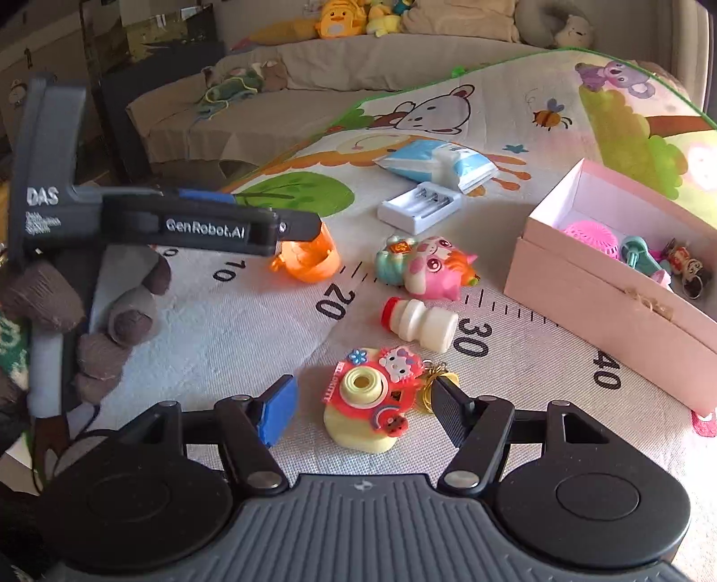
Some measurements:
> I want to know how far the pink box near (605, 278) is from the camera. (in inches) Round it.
about 6in
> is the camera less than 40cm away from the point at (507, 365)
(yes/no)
yes
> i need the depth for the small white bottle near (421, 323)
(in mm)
about 200mm
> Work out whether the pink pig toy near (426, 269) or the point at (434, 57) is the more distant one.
the point at (434, 57)
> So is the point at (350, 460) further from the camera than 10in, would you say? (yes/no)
no
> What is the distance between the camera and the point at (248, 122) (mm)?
about 1047mm
